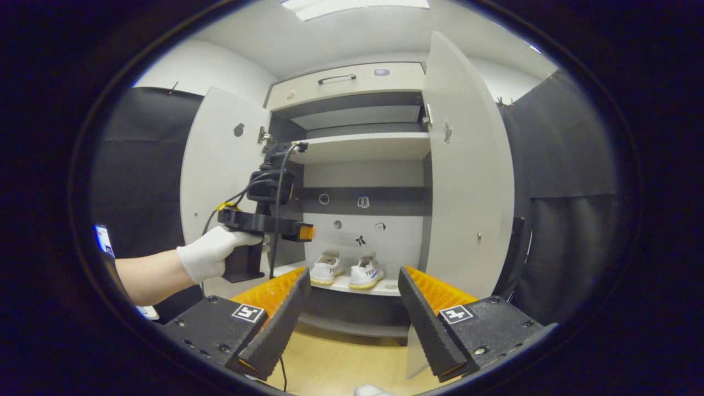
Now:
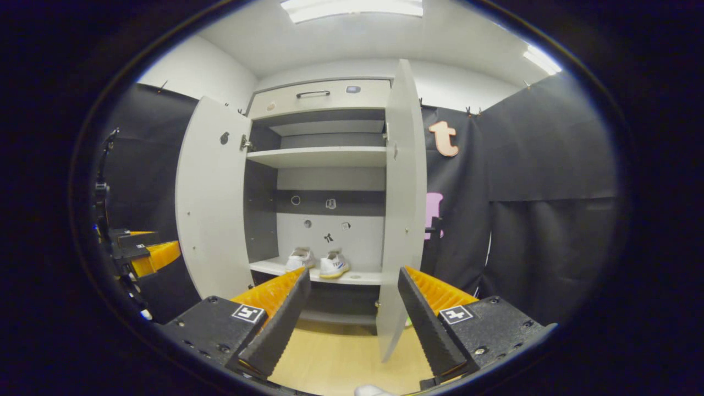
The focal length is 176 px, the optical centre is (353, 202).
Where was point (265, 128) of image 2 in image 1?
[287, 121]
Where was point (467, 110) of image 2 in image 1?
[499, 100]
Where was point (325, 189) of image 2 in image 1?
[357, 186]
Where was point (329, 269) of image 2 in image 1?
[361, 278]
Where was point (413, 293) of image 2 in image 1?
on the gripper
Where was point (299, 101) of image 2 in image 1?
[322, 87]
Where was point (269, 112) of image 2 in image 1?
[289, 101]
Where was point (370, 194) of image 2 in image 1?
[408, 191]
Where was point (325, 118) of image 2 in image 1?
[353, 105]
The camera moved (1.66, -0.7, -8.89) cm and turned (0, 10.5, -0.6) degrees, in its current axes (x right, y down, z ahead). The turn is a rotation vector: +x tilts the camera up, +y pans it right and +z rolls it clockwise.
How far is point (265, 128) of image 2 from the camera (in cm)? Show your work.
Match in image 1: (287, 121)
Lens distortion: too large to triangulate
Estimated depth: about 61.8 cm
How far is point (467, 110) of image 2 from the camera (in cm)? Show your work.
Match in image 1: (499, 100)
Lens distortion: too large to triangulate
Estimated depth: about 95.8 cm
